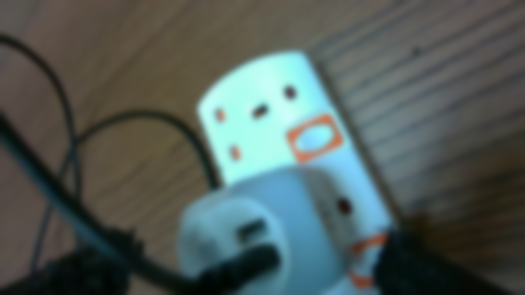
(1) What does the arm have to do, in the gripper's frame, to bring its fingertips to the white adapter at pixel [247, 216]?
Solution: 4 mm to the left, 12 mm up and 1 mm forward.
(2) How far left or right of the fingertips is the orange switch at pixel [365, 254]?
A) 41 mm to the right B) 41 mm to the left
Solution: A
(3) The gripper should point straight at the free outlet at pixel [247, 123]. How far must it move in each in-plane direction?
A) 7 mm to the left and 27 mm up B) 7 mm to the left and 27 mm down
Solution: A
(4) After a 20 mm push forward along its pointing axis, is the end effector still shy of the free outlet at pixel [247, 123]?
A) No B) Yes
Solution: B
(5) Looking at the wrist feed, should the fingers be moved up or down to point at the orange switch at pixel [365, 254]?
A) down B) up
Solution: A
